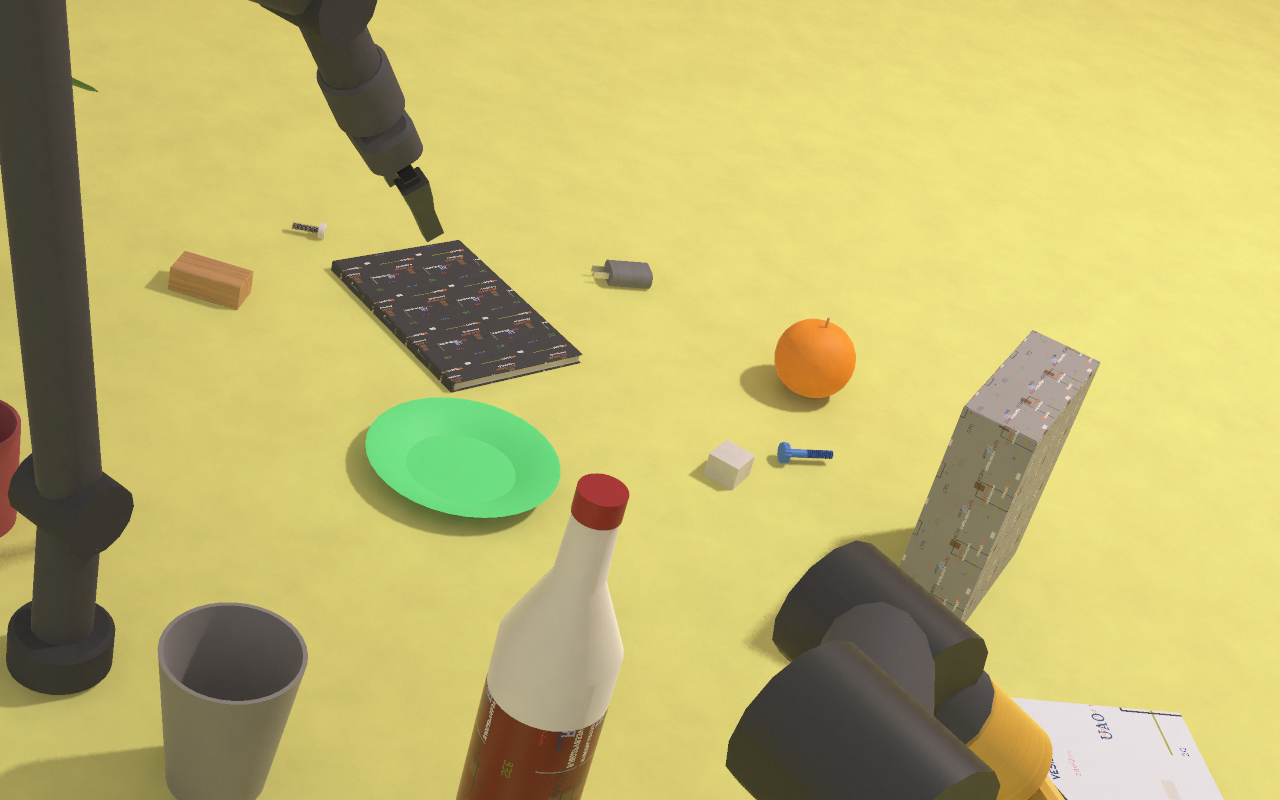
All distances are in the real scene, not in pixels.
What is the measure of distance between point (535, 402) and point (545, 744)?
1.899ft

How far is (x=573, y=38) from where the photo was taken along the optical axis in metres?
2.30

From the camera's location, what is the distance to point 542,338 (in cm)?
166.5

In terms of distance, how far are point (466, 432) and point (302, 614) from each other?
0.28 meters

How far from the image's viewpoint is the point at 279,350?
1.57 metres

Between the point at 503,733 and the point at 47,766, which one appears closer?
the point at 503,733

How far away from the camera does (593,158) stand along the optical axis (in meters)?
2.02

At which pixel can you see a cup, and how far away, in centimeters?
[230, 669], 115.3 centimeters

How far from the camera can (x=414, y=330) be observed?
162.6cm

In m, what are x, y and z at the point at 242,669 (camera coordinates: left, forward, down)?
(0.256, 1.153, 0.174)

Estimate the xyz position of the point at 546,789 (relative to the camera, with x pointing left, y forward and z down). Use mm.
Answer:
(56, 1075, 234)

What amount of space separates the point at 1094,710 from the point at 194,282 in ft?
2.80

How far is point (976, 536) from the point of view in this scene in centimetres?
139.2

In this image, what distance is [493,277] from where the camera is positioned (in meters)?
1.74

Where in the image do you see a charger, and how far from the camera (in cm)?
(625, 274), 178.8 cm

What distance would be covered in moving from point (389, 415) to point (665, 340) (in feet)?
1.11

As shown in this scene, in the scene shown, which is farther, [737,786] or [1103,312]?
[1103,312]

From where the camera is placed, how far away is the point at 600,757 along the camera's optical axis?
4.103 feet
